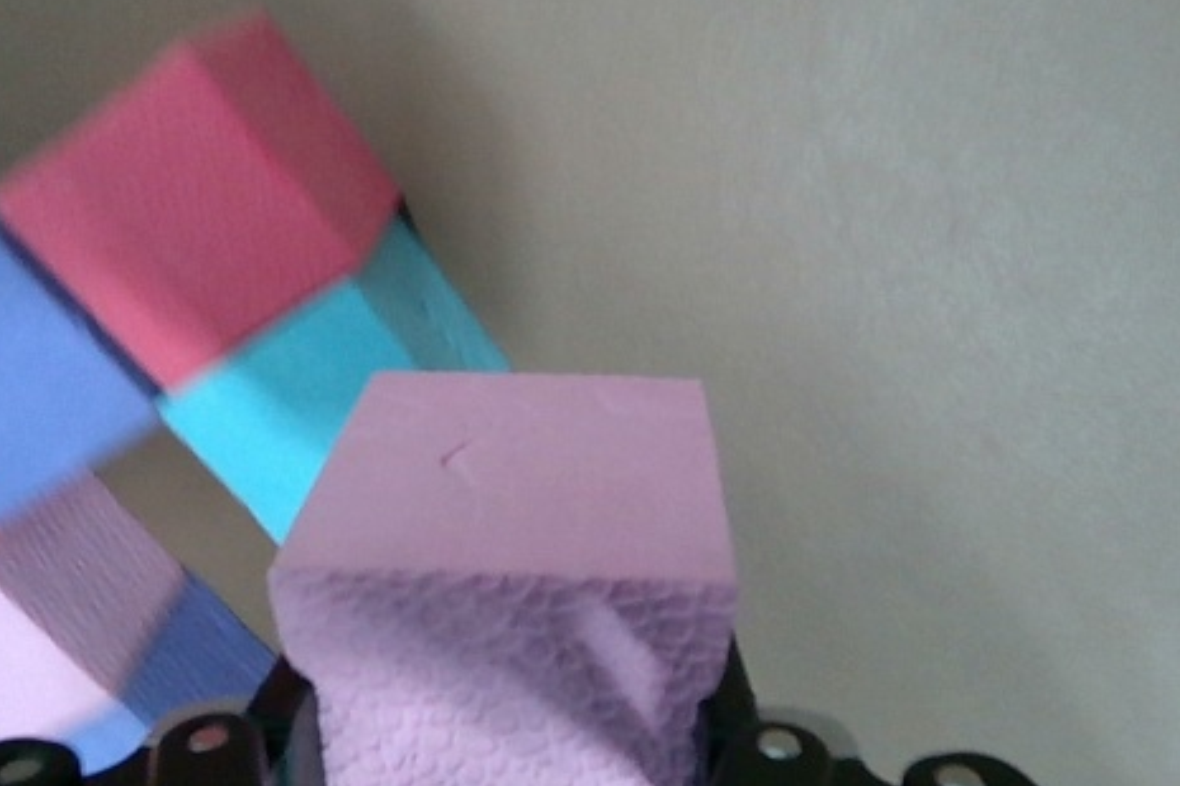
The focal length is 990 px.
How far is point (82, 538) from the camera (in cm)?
29.0
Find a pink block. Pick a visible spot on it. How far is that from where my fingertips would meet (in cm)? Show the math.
Where the fingertips would meet: pixel (519, 686), depth ~ 16.4 cm
Pink block: pixel (214, 191), depth ~ 21.5 cm
Ahead = object depth - fingertip depth = 21.5 - 16.4 = 5.1 cm
Right of the fingertips ~ -7.0 cm
Down from the fingertips ~ -8.9 cm
Total distance = sqrt(ahead**2 + right**2 + down**2) = sqrt(5.1**2 + (-7.0)**2 + (-8.9)**2) = 12.4 cm
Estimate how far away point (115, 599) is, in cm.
28.8
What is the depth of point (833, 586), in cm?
32.7
